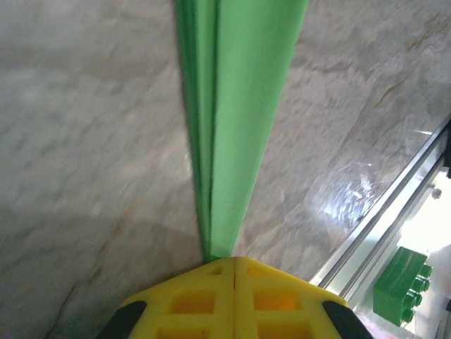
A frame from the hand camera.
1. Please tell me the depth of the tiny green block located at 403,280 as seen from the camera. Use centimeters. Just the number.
20.0
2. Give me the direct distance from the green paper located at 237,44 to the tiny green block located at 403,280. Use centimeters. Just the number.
21.2
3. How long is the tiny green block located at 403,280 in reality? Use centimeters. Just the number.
5.6
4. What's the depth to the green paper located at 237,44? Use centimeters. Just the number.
7.2
